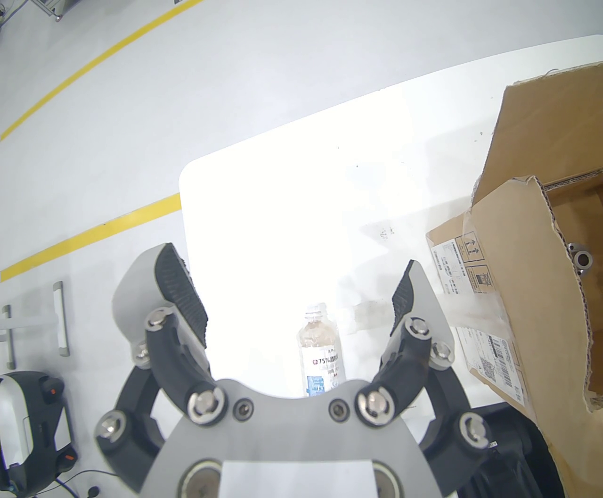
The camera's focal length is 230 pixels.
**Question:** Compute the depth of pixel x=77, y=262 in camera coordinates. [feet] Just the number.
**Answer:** 4.5

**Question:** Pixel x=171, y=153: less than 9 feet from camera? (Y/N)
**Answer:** Y

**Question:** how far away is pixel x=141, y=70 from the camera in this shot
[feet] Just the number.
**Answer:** 4.6

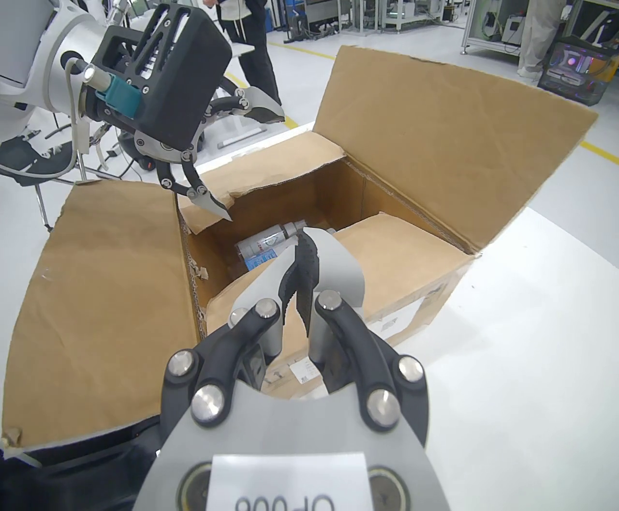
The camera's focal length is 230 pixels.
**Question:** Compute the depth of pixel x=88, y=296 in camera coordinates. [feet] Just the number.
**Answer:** 0.6

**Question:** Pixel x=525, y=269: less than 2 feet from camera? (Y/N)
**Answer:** Y

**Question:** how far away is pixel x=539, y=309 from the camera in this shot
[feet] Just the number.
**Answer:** 1.0

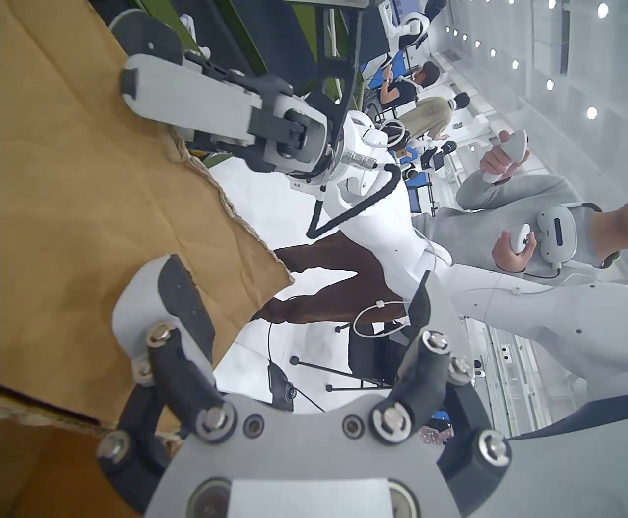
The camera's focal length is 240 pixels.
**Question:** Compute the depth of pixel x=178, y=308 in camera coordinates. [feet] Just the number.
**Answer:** 0.3

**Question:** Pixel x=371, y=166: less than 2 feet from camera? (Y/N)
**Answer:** Y

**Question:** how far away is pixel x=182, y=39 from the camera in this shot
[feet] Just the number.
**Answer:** 1.8

